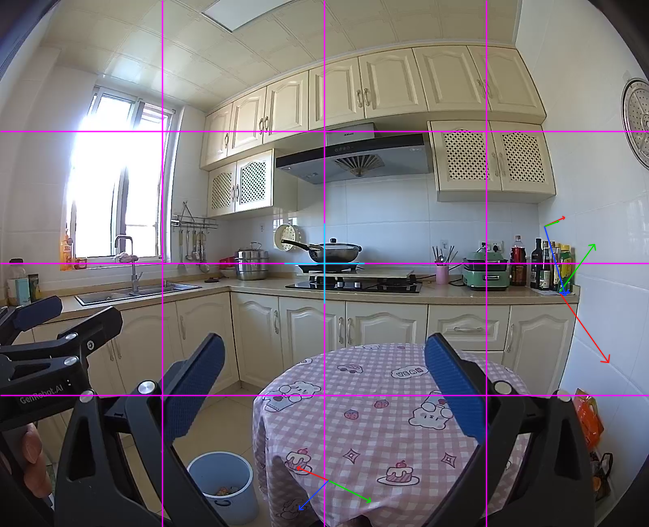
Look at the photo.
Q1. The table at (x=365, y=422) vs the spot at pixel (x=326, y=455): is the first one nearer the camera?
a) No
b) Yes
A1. a

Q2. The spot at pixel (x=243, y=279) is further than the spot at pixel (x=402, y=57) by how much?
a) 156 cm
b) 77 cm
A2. b

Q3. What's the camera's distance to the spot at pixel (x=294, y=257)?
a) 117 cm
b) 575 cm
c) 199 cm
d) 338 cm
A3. c

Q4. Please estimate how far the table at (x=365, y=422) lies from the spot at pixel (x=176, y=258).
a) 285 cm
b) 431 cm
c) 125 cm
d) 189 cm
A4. d

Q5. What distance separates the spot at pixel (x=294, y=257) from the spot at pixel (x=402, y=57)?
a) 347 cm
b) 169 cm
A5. b

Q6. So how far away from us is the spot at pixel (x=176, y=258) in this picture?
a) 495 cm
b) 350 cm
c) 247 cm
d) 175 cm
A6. d

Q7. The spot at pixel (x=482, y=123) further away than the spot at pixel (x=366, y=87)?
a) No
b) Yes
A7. a

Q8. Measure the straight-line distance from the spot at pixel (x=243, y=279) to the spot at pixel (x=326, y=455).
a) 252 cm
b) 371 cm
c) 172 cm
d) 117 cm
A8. c

